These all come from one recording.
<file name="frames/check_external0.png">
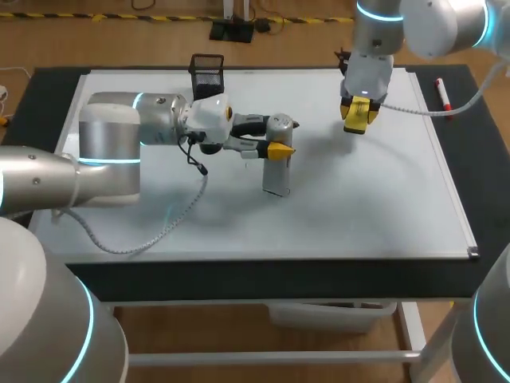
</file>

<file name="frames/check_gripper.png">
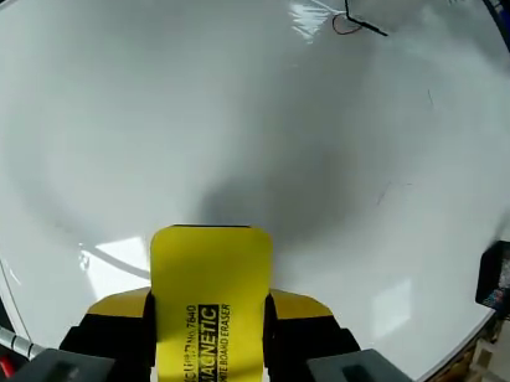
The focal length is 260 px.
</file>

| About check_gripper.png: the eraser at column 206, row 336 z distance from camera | 9 centimetres |
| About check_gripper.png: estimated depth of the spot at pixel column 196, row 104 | 17 centimetres |
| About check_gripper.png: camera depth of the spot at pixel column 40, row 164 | 15 centimetres |
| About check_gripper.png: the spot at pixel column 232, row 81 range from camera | 18 centimetres |
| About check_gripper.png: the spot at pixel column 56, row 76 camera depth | 15 centimetres |
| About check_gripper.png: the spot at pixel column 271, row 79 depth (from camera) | 18 centimetres |
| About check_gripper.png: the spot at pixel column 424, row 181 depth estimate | 21 centimetres |
